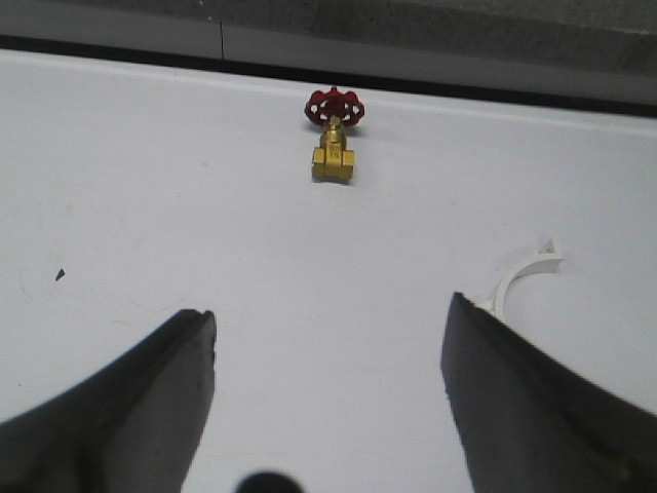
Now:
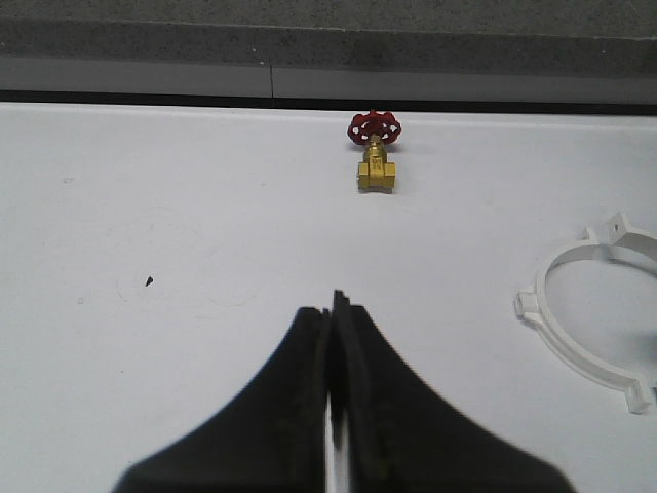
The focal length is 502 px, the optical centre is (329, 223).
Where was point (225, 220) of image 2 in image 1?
[156, 204]
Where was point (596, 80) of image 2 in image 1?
[578, 72]
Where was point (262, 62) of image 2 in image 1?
[210, 17]
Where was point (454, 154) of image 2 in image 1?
[420, 143]
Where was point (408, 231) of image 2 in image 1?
[363, 230]
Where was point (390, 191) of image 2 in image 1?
[347, 183]
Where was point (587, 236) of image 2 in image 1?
[553, 248]
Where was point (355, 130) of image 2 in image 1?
[314, 109]
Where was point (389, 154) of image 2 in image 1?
[350, 139]
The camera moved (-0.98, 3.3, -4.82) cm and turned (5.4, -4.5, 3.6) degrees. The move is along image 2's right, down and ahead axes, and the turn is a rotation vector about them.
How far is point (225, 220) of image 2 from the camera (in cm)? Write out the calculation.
In image 1: (156, 204)
Lens distortion: small
Without the rotation = (156, 204) rotated by (-5.4, 4.5, -3.6) degrees = (199, 261)
Shift in y = 261 - 220 = 41 px
Pixels from centre = 261 - 223 = 38 px
Depth = (focal length * move down - pixels from centre * move ahead) / shift = (502 * 3.3 - 38 * (-4.82)) / 41 = (1656.6 - (-183.16)) / 41 = 1839.76 / 41 = 44.9 cm
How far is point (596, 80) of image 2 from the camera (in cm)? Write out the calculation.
In image 1: (578, 72)
Lens distortion: small
Without the rotation = (578, 72) rotated by (-5.4, 4.5, -3.6) degrees = (613, 100)
Shift in y = 100 - 80 = 20 px
Pixels from centre = 100 - 223 = -123 px
Depth = (focal length * move down - pixels from centre * move ahead) / shift = (502 * 3.3 - (-123) * (-4.82)) / 20 = (1656.6 - 592.86) / 20 = 1063.74 / 20 = 53.2 cm
